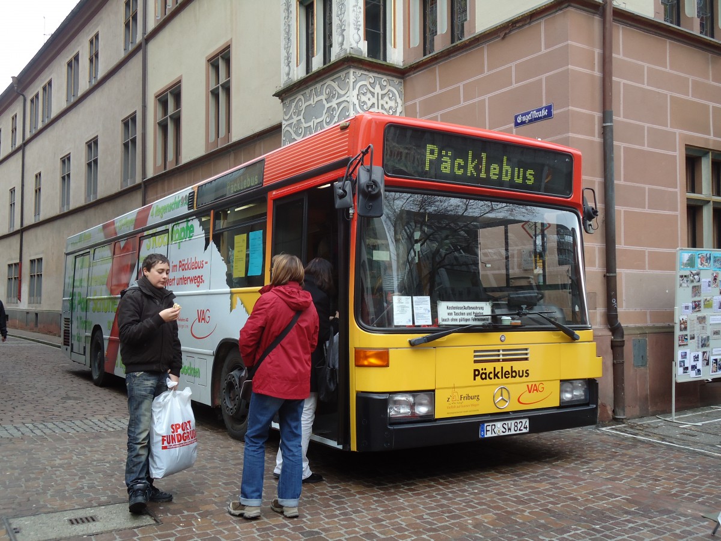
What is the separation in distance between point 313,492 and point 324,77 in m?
8.14

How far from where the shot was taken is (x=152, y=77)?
2164 centimetres

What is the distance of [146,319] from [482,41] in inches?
281

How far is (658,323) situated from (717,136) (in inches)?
120

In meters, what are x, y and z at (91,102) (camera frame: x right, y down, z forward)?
(-10.05, -6.28, 27.02)

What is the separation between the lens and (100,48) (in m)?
26.2

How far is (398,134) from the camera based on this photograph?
18.8ft

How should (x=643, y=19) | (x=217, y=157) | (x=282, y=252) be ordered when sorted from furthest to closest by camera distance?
(x=217, y=157), (x=643, y=19), (x=282, y=252)

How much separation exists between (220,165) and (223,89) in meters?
1.93

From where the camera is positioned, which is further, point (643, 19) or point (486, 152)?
point (643, 19)

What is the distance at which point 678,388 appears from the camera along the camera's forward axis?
9578mm

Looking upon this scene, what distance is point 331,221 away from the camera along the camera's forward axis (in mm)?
6023

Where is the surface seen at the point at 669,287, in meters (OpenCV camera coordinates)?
(4.17, 0.23, 9.77)

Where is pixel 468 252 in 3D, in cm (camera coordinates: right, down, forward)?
(88, -15, 590)

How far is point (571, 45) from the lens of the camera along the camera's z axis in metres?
8.91

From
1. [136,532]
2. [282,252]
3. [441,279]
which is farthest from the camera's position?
[282,252]

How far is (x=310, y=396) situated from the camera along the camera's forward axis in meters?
5.84

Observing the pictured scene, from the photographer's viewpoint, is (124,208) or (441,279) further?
(124,208)

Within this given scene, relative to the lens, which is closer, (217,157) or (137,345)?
(137,345)

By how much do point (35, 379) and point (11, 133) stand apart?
1161 inches

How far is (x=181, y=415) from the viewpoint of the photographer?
5133mm

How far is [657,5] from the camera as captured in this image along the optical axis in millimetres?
10047

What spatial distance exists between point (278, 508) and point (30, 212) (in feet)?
107
